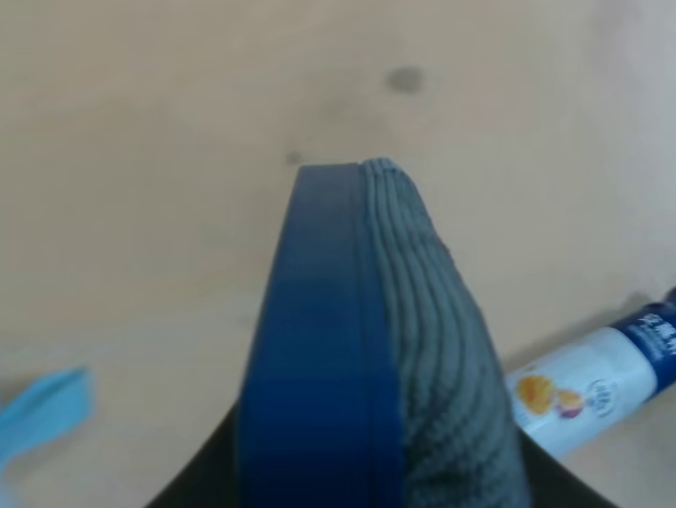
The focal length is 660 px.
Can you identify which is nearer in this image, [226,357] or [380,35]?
[226,357]

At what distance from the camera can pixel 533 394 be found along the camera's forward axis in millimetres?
340

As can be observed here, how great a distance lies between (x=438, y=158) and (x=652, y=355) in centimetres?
16.4

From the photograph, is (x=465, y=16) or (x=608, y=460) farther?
(x=465, y=16)

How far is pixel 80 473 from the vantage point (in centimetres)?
30.6

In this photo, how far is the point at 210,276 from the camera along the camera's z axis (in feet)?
1.140

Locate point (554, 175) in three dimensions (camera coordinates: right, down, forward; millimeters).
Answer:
(140, -51, 433)

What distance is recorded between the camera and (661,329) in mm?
375

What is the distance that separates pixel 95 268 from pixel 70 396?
3.09 inches

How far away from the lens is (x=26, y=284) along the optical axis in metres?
0.320

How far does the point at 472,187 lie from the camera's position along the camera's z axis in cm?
41.1

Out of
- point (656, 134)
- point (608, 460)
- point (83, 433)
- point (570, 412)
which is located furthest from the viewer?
point (656, 134)

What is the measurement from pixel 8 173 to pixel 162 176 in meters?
0.072

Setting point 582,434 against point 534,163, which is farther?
point 534,163

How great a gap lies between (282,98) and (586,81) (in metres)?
0.218

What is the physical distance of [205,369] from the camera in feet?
1.099

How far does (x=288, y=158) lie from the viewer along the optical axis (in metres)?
0.378

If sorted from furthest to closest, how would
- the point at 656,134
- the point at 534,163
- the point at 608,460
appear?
the point at 656,134, the point at 534,163, the point at 608,460

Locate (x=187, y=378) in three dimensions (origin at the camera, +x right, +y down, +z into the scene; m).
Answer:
(-0.075, 0.062, 0.331)

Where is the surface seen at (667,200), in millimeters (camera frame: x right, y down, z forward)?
(224, -36, 457)

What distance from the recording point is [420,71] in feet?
1.380

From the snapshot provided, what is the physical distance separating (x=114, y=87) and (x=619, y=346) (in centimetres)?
30.6

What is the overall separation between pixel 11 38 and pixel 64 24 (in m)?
0.028
